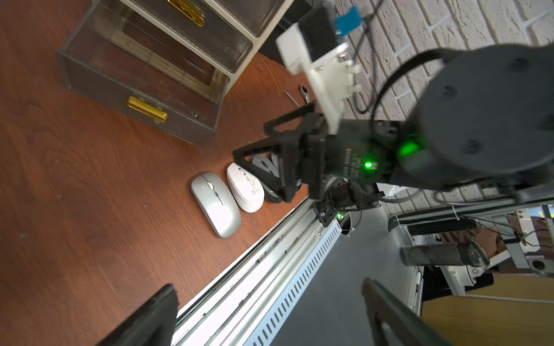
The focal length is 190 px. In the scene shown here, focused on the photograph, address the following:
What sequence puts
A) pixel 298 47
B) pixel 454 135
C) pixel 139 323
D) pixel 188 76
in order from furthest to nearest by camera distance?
pixel 188 76 > pixel 298 47 > pixel 454 135 > pixel 139 323

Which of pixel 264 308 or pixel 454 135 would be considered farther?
pixel 264 308

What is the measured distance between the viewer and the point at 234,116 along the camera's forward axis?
0.422 m

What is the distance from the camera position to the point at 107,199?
251 mm

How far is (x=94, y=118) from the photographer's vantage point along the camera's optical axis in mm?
266

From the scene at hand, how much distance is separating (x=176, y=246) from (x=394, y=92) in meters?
0.724

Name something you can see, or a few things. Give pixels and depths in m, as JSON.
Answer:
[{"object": "metal rail", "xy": [269, 270], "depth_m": 0.378}]

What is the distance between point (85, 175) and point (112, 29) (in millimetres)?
222

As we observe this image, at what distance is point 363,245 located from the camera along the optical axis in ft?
1.964

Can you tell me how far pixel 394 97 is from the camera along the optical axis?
631 millimetres

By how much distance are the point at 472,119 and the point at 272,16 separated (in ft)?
0.810

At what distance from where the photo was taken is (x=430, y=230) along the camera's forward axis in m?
0.726

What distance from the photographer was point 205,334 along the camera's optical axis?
0.909 feet

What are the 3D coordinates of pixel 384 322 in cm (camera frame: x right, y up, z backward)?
(4.5, -5.4, -7.8)

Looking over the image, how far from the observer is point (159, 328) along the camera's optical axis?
0.079 m

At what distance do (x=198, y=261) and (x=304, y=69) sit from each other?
0.285 metres

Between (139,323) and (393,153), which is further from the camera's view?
(393,153)

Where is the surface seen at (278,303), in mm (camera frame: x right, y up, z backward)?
(10, -221, -363)
